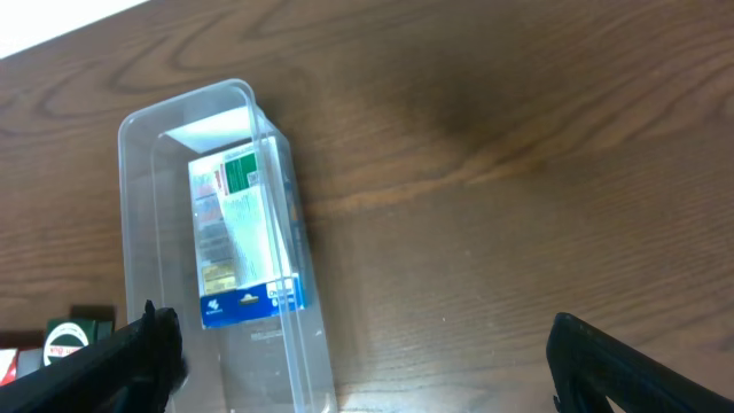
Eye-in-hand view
Would the gripper still be short of the container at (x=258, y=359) after advancing 300 millimetres in the direction it points? Answer yes or no.
Answer: No
Which way, and how far, should the hand shift sideways to be centered on the container?
Answer: 104 millimetres left
